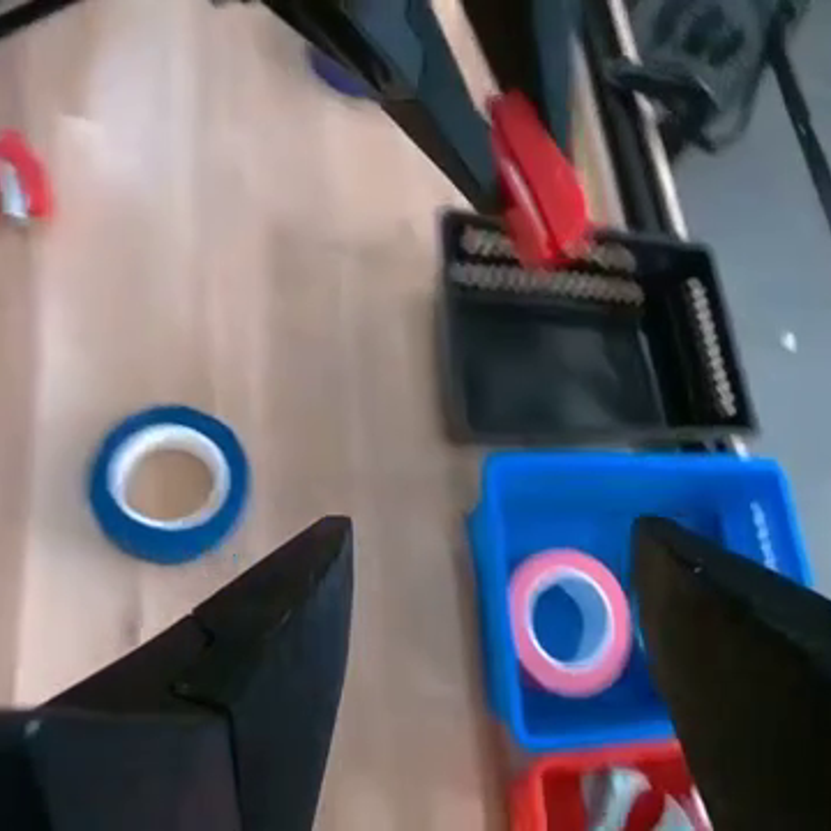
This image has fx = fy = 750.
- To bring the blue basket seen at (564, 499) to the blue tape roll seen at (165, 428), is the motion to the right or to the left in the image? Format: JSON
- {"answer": "left"}
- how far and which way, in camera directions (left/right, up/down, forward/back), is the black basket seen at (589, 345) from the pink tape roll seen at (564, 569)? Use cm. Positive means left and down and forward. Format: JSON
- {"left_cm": -2.9, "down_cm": -10.7, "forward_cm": 8.4}
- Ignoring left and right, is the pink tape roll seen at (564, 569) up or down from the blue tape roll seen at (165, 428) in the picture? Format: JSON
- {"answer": "down"}
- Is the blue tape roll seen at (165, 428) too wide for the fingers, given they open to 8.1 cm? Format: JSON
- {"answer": false}
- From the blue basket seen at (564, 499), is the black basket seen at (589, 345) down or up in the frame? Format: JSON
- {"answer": "up"}
